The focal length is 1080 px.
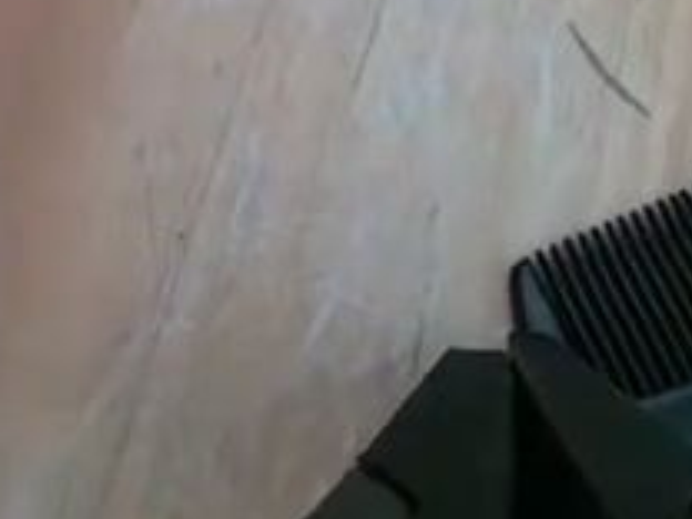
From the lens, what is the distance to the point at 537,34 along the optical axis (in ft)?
0.359

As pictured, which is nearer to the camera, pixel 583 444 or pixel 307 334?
pixel 583 444

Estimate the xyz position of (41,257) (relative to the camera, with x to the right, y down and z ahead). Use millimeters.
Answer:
(-28, 0, 100)

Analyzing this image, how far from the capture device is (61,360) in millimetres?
99

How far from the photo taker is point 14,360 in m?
0.099

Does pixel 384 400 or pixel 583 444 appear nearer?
pixel 583 444

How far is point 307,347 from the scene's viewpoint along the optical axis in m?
0.103

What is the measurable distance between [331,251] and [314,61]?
1.9 centimetres

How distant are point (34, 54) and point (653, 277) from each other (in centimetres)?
6.3

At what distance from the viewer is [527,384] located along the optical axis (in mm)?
93

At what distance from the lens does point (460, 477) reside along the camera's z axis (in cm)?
7.5

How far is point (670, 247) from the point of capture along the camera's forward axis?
107 mm

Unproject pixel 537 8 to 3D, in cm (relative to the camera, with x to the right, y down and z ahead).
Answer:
(2.0, -2.6, 11.0)

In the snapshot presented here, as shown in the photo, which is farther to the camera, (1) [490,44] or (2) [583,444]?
(1) [490,44]

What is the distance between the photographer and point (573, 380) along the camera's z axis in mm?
93

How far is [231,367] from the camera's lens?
0.102m

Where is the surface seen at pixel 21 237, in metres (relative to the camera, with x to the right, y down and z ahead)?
(-0.029, -0.002, 0.100)

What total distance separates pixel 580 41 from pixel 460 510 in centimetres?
5.8

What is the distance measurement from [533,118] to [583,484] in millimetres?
44
